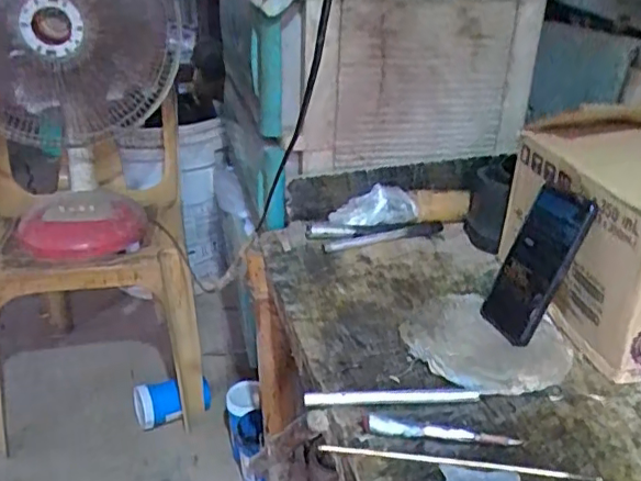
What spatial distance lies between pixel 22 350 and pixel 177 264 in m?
0.679

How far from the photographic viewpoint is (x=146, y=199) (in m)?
1.346

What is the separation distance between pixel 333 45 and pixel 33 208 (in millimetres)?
746

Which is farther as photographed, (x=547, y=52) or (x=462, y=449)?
(x=547, y=52)

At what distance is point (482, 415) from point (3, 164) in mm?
1099

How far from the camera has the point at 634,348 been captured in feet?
1.982

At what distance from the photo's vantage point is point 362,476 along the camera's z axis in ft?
1.649

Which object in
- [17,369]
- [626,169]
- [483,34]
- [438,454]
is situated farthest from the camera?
[17,369]

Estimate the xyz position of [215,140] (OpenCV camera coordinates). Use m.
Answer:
(-0.282, -0.270, 1.685)

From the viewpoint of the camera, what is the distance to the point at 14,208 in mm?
1321

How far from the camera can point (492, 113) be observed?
0.971 m

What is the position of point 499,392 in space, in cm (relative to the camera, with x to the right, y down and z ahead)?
(17.0, 14.4, 59.4)

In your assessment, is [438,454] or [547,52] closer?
[438,454]

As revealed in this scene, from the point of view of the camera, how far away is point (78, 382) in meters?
1.469

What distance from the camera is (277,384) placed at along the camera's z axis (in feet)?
3.065

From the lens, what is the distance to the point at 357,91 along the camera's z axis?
3.029ft

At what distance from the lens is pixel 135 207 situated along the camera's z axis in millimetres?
1254

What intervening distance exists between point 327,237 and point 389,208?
0.105 metres

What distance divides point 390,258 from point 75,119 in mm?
574

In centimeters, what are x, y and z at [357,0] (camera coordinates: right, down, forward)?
(5.3, -34.4, 89.8)

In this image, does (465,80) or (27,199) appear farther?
(27,199)

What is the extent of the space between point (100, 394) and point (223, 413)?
316mm

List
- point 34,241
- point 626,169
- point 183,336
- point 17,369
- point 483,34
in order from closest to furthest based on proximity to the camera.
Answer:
point 626,169 < point 483,34 < point 34,241 < point 183,336 < point 17,369
